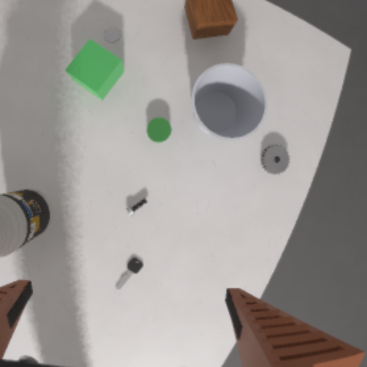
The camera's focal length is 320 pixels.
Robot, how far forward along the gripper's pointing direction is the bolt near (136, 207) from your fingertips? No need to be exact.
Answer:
28 cm.
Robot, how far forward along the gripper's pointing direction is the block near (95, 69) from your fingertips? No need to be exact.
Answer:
27 cm.
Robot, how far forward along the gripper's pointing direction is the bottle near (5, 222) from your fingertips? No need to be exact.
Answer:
16 cm.
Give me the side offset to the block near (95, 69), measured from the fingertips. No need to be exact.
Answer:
6 cm to the left.
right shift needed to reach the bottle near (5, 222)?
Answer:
No.
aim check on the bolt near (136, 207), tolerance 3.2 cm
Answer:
No.
